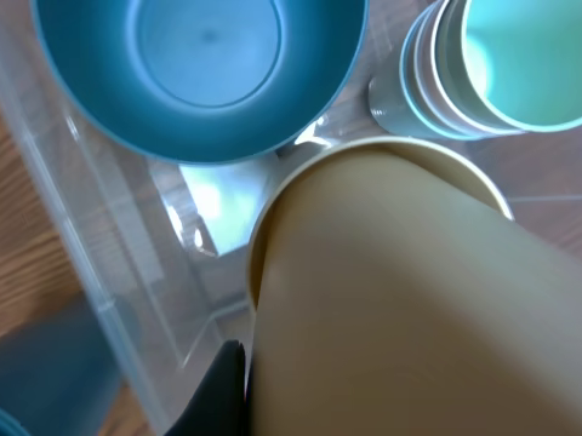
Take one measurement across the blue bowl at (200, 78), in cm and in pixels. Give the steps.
Physical size ≈ 14.7 cm
Opposite edges: (60, 81), (344, 81)
Size in the image = 344 - 60 = 284 px
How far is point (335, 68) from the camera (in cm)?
22.1
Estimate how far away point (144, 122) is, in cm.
23.5
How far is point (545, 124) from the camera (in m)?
0.168
